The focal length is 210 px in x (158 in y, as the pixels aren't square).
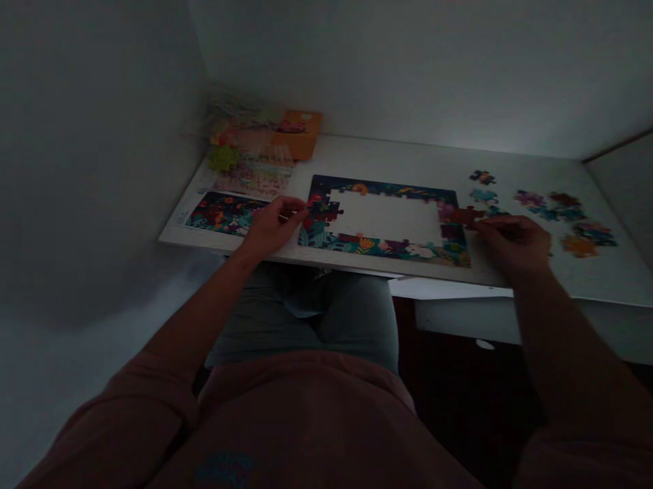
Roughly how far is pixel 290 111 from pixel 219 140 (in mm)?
186

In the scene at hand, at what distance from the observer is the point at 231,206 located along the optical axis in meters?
0.389

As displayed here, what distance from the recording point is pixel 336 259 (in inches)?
15.34

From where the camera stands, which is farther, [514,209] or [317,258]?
[514,209]

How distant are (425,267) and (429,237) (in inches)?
3.16

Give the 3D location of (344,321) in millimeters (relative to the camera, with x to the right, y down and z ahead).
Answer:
(37, 232, 506)

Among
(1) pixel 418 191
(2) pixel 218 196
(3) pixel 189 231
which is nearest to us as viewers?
(3) pixel 189 231

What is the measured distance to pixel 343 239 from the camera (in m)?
0.410

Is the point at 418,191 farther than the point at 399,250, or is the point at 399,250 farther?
the point at 418,191

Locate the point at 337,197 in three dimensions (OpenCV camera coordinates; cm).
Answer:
(2.1, -12.9, 45.1)

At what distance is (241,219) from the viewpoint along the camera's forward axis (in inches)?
14.94

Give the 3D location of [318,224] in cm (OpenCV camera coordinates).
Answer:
(-1.7, -5.0, 40.9)

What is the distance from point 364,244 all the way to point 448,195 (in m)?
0.251

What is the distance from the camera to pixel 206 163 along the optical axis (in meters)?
0.407

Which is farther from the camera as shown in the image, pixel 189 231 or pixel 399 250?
pixel 399 250

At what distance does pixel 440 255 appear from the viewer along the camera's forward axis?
17.19 inches

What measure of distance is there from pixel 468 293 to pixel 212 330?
1106 mm

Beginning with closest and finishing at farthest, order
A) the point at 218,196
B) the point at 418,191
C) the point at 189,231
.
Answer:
the point at 189,231, the point at 218,196, the point at 418,191

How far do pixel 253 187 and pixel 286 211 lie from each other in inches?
5.10

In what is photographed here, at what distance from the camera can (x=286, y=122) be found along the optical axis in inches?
17.18

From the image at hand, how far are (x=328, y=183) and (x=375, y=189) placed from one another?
103 mm

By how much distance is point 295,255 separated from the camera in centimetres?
37.4

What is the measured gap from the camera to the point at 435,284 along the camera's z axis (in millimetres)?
1079
